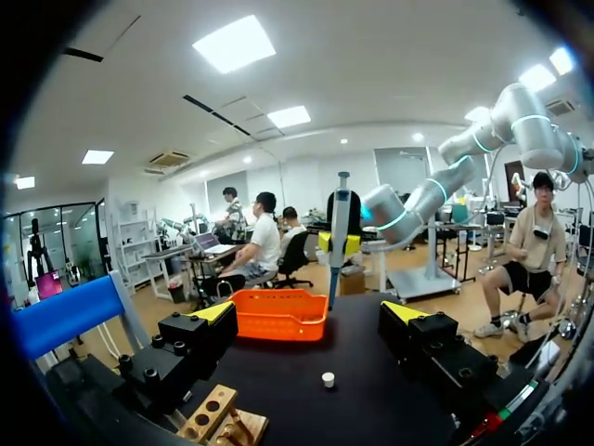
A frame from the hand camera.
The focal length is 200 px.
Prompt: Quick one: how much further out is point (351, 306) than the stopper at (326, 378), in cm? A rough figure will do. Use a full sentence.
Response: The depth of point (351, 306) exceeds that of the stopper at (326, 378) by 31 centimetres.

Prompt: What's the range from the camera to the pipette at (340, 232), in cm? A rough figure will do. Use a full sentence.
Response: The image puts the pipette at (340, 232) at a depth of 29 centimetres.

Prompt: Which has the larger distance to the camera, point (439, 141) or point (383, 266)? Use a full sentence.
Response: Ranking point (439, 141) and point (383, 266) by depth, the farther comes out as point (439, 141).

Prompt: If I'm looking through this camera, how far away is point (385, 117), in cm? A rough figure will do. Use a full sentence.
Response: Point (385, 117) appears at a camera distance of 303 centimetres.

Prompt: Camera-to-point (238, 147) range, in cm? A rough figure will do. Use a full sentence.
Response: From where the picture was taken, point (238, 147) is about 372 centimetres away.

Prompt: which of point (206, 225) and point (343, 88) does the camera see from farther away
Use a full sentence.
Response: Of the pair point (206, 225) and point (343, 88), the one farther out is point (206, 225).

